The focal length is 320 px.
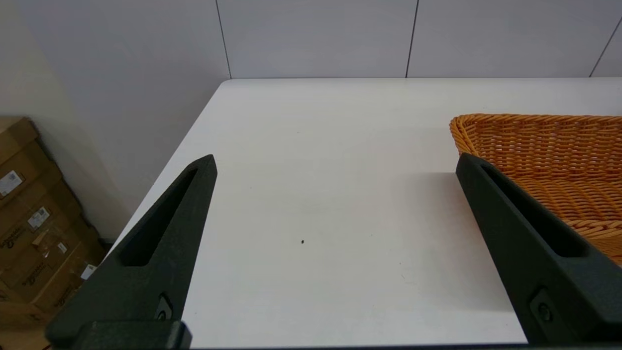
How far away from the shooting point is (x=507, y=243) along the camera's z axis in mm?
89

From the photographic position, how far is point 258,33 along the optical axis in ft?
2.24

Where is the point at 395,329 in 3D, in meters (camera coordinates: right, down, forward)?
(0.077, 0.140, 0.287)

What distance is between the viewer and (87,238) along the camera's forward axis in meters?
1.17

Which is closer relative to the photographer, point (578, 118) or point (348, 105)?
point (578, 118)

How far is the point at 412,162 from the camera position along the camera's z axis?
1.584ft

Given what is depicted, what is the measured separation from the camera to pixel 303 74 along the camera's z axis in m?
0.74

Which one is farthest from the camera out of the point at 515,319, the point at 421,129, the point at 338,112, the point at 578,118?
the point at 338,112

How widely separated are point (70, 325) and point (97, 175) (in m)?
1.15

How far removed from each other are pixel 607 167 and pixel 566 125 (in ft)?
0.29

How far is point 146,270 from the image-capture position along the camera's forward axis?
0.242ft

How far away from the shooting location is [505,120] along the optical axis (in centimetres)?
40.0

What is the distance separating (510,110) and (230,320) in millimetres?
607

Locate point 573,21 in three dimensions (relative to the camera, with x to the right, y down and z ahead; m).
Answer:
(0.537, -0.314, 0.642)

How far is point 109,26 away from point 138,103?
179 millimetres

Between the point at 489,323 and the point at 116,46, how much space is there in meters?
0.84

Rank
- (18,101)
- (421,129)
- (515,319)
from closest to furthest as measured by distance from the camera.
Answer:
(515,319)
(421,129)
(18,101)

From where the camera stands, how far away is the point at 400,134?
0.55 m

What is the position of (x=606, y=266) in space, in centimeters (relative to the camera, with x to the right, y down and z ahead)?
(6.6, 2.0, 6.9)

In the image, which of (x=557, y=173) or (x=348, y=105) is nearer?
(x=557, y=173)

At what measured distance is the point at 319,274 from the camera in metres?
0.34

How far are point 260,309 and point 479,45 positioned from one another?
2.263 feet

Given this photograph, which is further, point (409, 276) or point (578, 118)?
point (578, 118)
